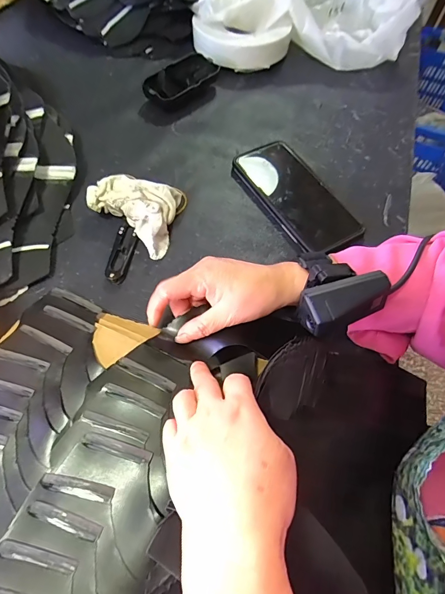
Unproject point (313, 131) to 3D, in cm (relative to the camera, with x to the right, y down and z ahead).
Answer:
(12.1, -22.0, 47.6)

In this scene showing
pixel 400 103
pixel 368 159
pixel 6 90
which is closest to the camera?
pixel 6 90

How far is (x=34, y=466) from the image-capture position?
249mm

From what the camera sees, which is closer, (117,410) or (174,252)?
(117,410)

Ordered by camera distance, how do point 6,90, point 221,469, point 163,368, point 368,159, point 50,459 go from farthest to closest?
1. point 368,159
2. point 6,90
3. point 163,368
4. point 50,459
5. point 221,469

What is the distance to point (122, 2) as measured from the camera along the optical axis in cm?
51.5

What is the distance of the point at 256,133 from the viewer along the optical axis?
0.476 meters

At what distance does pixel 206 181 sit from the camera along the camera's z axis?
0.425 meters

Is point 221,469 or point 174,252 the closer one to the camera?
point 221,469

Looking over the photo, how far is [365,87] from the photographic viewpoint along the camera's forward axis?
0.527 metres

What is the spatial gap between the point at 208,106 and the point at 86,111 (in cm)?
16.2

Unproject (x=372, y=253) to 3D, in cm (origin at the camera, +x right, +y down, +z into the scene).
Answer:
(13.8, -4.0, 33.1)

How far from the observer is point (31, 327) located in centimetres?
30.4

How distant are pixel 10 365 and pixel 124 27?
1.663ft

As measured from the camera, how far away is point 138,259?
1.197 feet

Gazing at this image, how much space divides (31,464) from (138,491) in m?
0.078

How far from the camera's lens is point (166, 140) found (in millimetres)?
450

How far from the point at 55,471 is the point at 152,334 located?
124 mm

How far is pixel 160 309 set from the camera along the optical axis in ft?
0.966

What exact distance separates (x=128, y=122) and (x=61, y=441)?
1.291 feet

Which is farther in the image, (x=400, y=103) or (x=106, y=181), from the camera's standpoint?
(x=400, y=103)

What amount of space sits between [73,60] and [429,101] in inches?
58.77

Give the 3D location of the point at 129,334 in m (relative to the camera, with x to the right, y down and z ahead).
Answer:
(-0.082, 0.033, 0.313)
